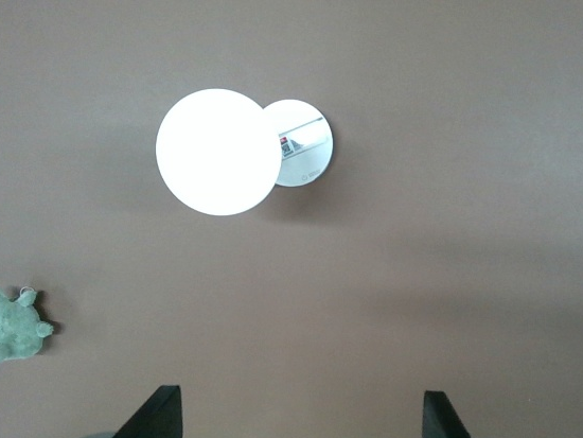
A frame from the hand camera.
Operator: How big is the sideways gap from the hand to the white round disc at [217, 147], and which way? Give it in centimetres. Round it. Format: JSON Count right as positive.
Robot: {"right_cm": -9}
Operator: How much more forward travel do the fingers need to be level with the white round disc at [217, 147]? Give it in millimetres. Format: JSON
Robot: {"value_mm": 236}
